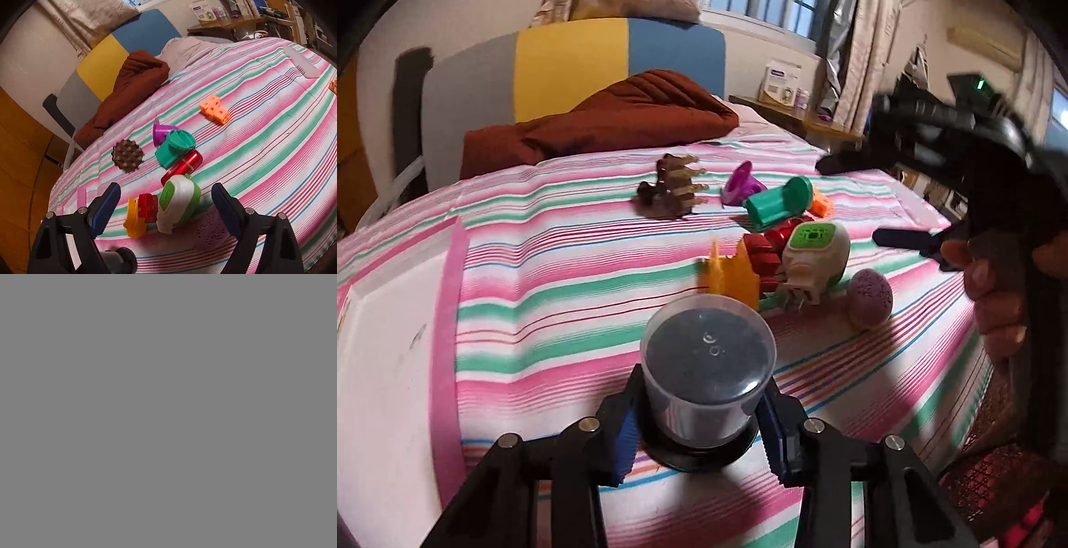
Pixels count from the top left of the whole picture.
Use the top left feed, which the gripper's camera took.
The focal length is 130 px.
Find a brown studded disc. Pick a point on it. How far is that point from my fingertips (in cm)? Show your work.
Where the fingertips would meet: pixel (166, 182), depth ≈ 12.9 cm
Brown studded disc: pixel (126, 157), depth ≈ 25.0 cm
Forward = object depth - fingertip depth = 25.0 - 12.9 = 12.1 cm
Right of the fingertips ≈ -7.8 cm
Down from the fingertips ≈ -1.6 cm
Total distance = sqrt(forward^2 + right^2 + down^2) = sqrt(12.1^2 + (-7.8)^2 + (-1.6)^2) = 14.5 cm
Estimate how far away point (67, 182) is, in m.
0.488
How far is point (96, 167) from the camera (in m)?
0.371
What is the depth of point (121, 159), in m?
0.242
